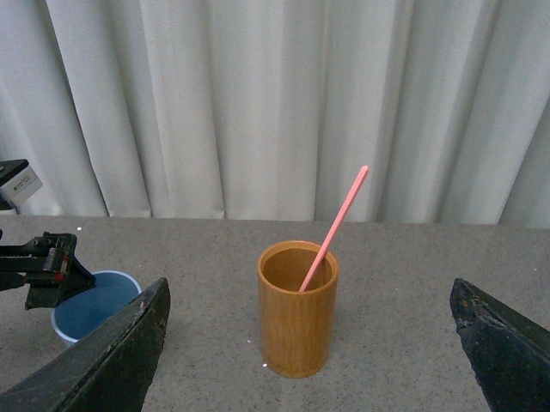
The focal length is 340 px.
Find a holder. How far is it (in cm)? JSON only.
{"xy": [298, 313], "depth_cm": 31.9}
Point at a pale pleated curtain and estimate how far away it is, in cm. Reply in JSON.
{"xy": [259, 103], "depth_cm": 54.7}
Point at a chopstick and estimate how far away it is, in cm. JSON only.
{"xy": [337, 225], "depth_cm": 34.8}
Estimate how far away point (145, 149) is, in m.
0.603
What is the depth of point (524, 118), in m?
0.542
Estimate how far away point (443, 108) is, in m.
0.552
